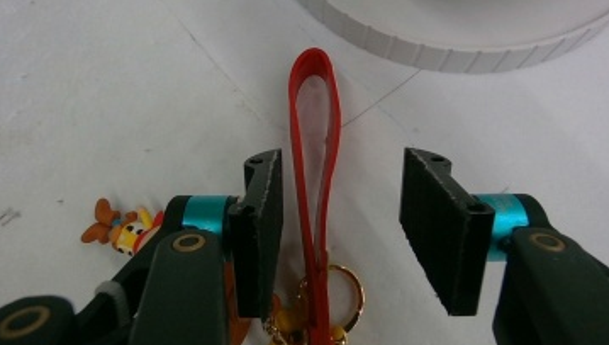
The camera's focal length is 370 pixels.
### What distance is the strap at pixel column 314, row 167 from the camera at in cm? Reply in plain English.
Relative to the camera, the strap at pixel column 314, row 167 sits at a depth of 13.6cm.

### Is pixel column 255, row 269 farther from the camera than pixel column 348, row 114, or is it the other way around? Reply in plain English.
Checking pixel column 255, row 269 against pixel column 348, row 114, the farther from the camera turns out to be pixel column 348, row 114.

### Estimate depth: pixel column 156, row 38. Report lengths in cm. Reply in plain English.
The estimated depth of pixel column 156, row 38 from the camera is 15.3cm.

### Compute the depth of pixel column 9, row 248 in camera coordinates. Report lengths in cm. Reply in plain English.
In camera coordinates, pixel column 9, row 248 has a depth of 13.8cm.

